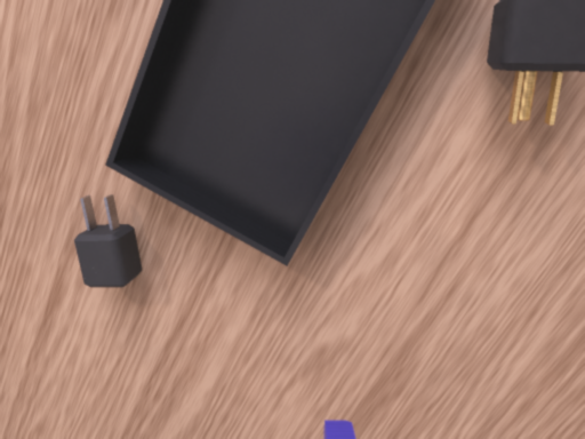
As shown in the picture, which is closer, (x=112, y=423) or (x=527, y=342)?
(x=527, y=342)

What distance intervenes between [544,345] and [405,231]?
0.085 metres

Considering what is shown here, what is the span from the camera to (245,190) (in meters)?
0.230

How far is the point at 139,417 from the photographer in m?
0.290

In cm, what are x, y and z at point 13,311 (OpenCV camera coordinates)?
(-16.3, 5.4, 28.5)

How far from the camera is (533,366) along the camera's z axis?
0.231 m

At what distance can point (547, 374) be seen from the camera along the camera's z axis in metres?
0.231

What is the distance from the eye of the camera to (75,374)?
290 millimetres

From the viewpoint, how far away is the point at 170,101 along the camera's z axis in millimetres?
224

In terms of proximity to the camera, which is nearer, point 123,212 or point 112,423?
point 123,212

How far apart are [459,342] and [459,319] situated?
12mm

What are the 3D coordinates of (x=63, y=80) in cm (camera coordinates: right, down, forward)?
(-11.0, -6.7, 23.4)

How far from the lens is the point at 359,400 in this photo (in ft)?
0.841

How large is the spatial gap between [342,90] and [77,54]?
126 millimetres

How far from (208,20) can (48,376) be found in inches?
9.01

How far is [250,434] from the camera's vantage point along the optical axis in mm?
278

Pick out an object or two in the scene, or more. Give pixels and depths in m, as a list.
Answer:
- plug (106, 248): 0.233 m
- tray (258, 106): 0.216 m

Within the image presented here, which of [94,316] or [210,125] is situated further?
[94,316]
